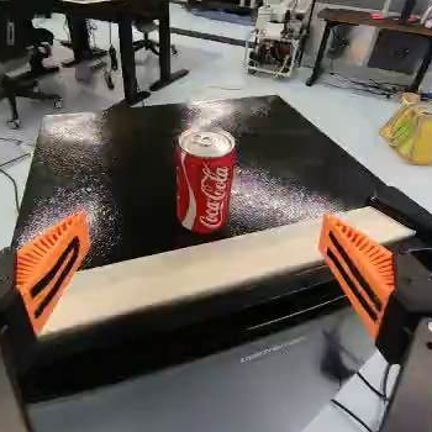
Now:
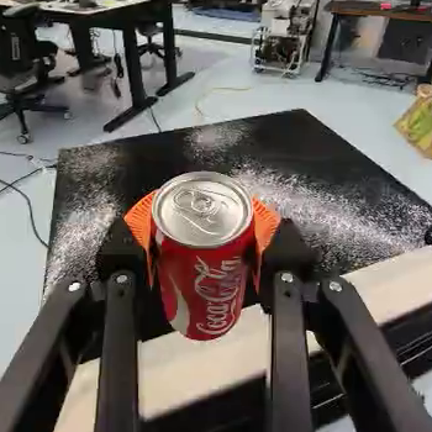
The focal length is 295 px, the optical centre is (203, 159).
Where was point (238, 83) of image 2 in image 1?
[231, 83]
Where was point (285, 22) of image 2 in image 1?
[279, 26]
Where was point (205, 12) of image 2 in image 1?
[203, 14]
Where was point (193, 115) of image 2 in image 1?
hidden
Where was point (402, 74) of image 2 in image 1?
[390, 84]
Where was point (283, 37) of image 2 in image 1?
[277, 41]
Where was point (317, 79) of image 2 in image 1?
[308, 83]
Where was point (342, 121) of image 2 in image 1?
[329, 124]
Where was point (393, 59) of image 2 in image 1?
[382, 69]
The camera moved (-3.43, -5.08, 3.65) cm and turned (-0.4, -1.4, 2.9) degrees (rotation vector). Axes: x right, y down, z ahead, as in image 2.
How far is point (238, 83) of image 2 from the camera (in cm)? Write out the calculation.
In image 1: (231, 83)
Lens distortion: small
Corrected for the turn = (231, 83) rotated by (0.4, 1.4, -2.9) degrees = (234, 79)
Shift in x = 234 − 238 = -4 px, too small to triangulate
Depth by eye ≈ 281.3 cm
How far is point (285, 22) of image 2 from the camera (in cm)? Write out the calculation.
In image 1: (279, 26)
Lens distortion: small
Corrected for the turn = (279, 26) rotated by (0.4, 1.4, -2.9) degrees = (280, 19)
Shift in x = 280 − 285 = -5 px, too small to triangulate
Depth by eye ≈ 279.3 cm
